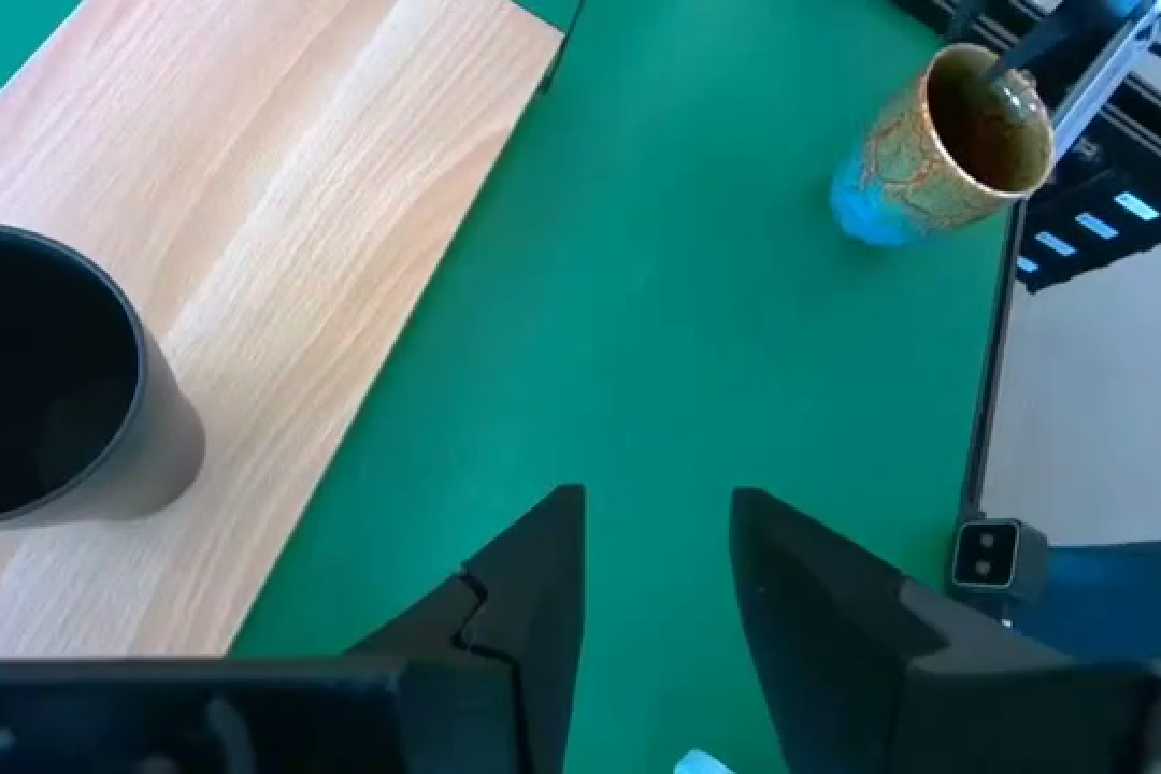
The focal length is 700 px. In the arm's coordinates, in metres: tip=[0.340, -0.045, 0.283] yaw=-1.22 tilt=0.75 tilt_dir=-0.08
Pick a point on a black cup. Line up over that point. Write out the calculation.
Black cup: pixel (54, 433)
Where the gripper would land: (422, 588)
Offset right in the picture ≈ -0.157 m
Offset up in the picture ≈ 0.056 m
Picture right, in the arm's axes = (cos(yaw), sin(yaw)) = (cos(-1.22), sin(-1.22)) = (0.344, -0.939)
Picture up, in the arm's axes = (-sin(yaw), cos(yaw)) = (0.939, 0.344)
Move = offset right × picture right + offset up × picture up = -0.157 × (0.344, -0.939) + 0.056 × (0.939, 0.344) = (-0.001, 0.167) m
New position = tip + move = (0.340, -0.045) + (-0.001, 0.167) = (0.339, 0.122) m
Distance to move = √((-0.001)² + 0.167²) = 0.167 m
Lined up before the move (within 0.02 m)? 0.167 ≥ 0.02, so no
